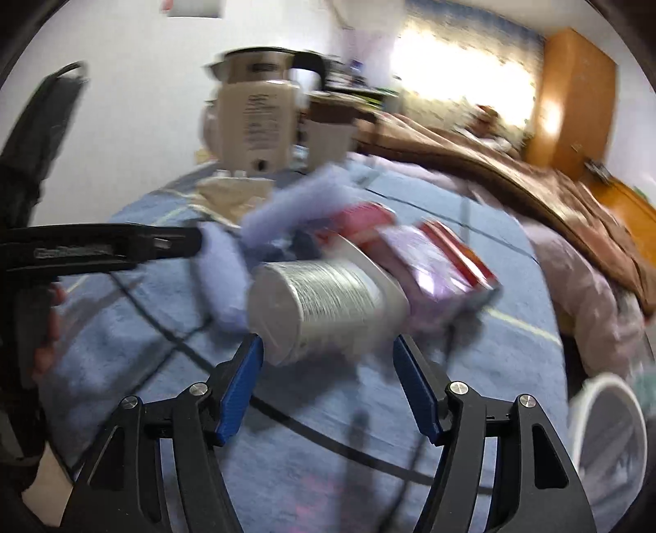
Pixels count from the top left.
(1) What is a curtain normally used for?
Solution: It is used to cover a window and block light.
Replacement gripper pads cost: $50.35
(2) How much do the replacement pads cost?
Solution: $50.35
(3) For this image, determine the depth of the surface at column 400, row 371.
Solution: Maybe 10.4 centimetres.
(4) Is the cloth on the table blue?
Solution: Yes, the table is covered with a blue cloth.
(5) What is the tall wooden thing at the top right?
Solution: A wooden cabinet
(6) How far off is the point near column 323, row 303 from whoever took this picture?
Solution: 11.3 centimetres.
